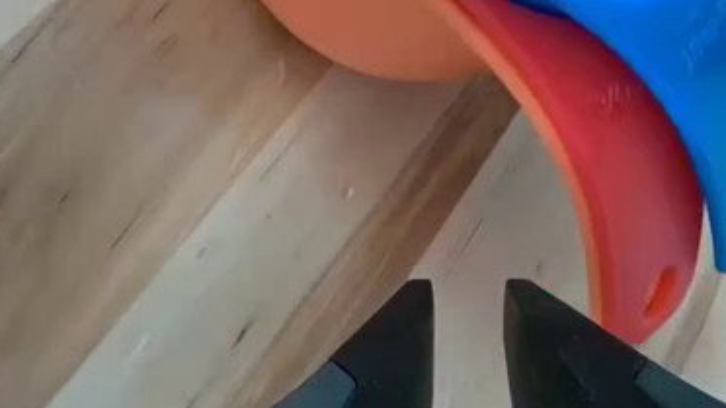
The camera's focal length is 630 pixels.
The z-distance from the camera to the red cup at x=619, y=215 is 9.9 centimeters.
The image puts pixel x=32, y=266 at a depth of 11.2 centimeters.
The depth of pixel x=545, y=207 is 16.6 centimeters.
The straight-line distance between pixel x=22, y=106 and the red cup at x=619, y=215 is 10.2 centimeters.
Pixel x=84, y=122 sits 11.7 centimeters from the camera.
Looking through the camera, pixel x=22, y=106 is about 11.2 centimeters away.
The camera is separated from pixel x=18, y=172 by 11.2 centimeters.
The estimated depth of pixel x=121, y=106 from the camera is 12.0 centimeters.
